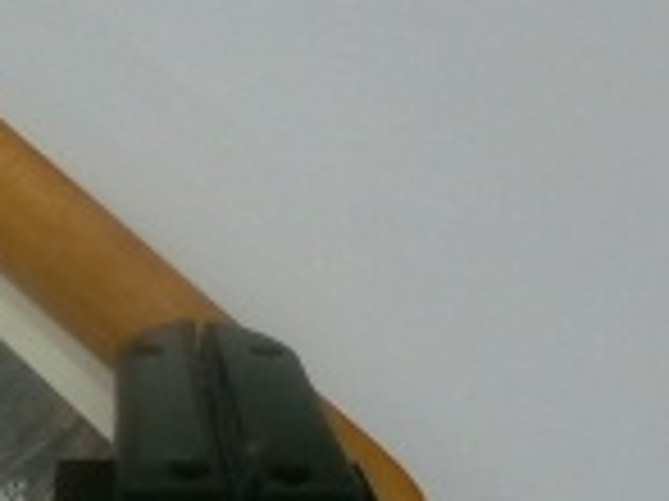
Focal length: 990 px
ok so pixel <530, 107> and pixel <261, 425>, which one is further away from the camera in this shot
Pixel <530, 107>

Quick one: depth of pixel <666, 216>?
236 mm

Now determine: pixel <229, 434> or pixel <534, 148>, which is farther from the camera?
Pixel <534, 148>

